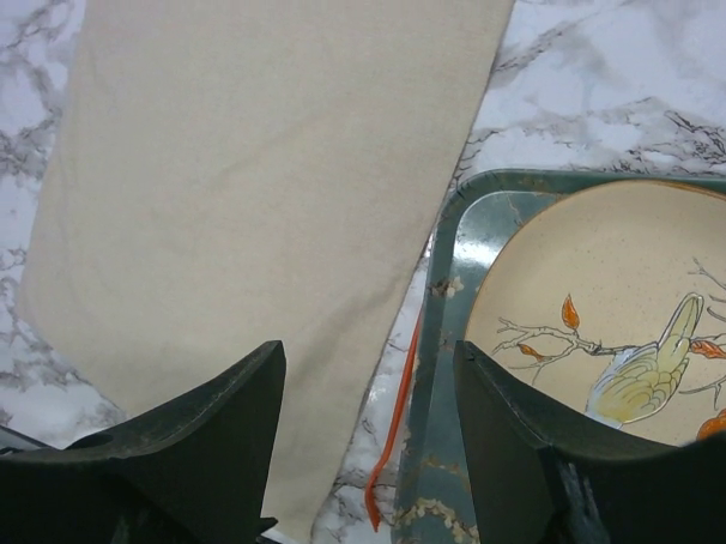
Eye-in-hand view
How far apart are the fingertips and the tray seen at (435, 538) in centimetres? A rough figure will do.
26cm
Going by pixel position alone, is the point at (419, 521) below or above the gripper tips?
below
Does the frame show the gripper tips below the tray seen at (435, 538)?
no
